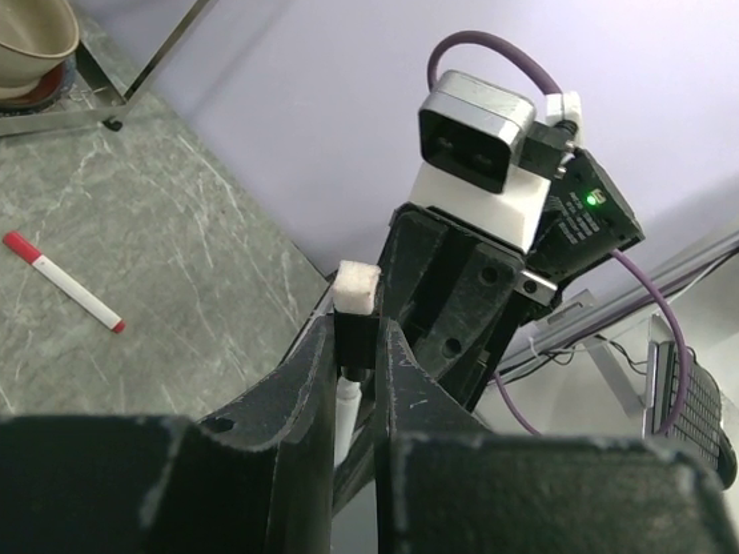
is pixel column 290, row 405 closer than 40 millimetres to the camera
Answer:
no
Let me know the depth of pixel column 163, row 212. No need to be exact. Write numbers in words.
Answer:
six hundred twenty-eight millimetres
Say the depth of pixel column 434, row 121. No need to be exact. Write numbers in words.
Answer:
two hundred seven millimetres
